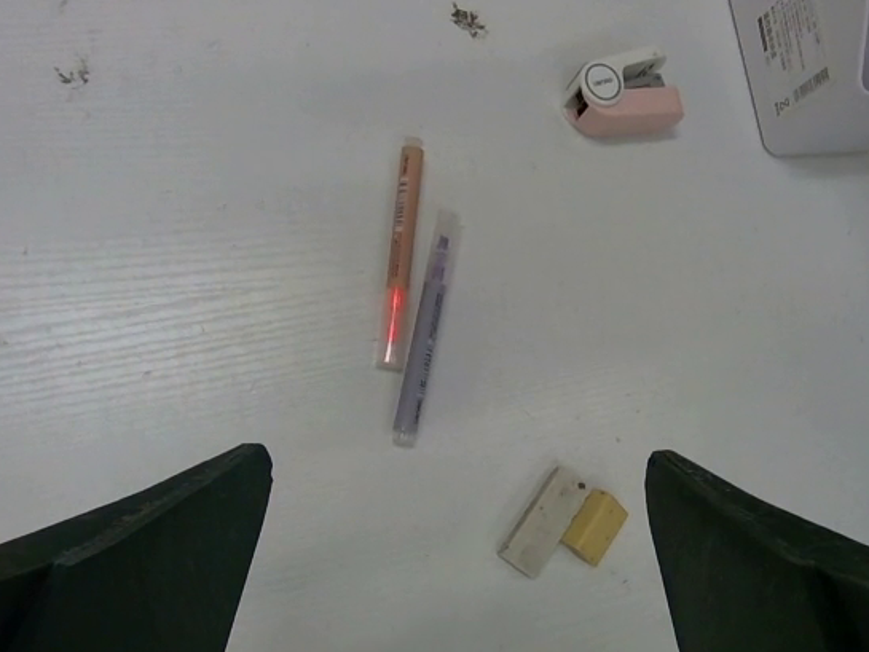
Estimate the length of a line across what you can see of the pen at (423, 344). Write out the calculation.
Real span ≈ 12.3 cm
Edge pixels: (402, 446), (451, 212)
Span in pixels = √((451 − 402)² + (446 − 212)²) = 239 px
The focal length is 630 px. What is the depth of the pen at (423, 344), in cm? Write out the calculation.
Depth = focal length × real span / span in pixels = 630 × 12.3 / 239 = 32.4 cm
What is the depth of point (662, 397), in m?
0.34
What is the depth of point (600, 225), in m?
0.35
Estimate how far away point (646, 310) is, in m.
0.35
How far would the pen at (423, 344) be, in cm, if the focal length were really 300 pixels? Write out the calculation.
Depth = focal length × real span / span in pixels = 300 × 12.3 / 239 = 15.4 cm
